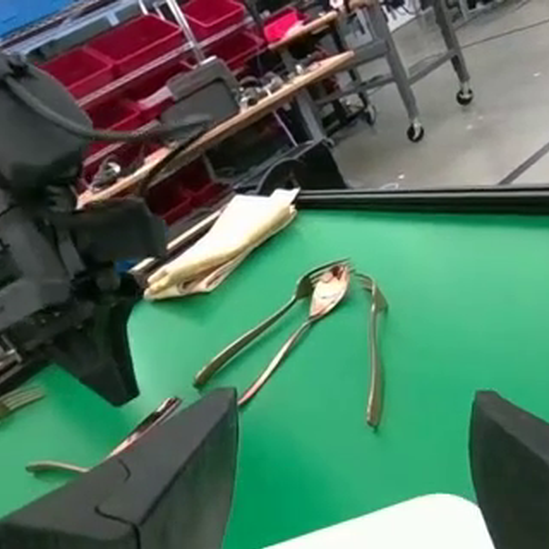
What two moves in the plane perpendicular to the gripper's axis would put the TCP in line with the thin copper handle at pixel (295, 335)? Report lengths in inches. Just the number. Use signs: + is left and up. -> (0.6, -4.8)
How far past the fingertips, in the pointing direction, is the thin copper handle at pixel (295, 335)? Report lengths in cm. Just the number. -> 32.5
